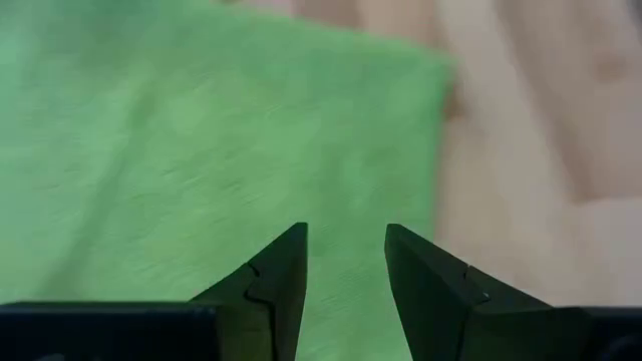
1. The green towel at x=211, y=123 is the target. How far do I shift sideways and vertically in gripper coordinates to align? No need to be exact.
7 cm left, 3 cm up.
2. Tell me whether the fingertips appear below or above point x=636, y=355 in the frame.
Above.
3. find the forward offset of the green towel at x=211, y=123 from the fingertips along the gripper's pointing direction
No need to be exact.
Roughly 6 cm.
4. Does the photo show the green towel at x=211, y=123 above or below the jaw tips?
Above.
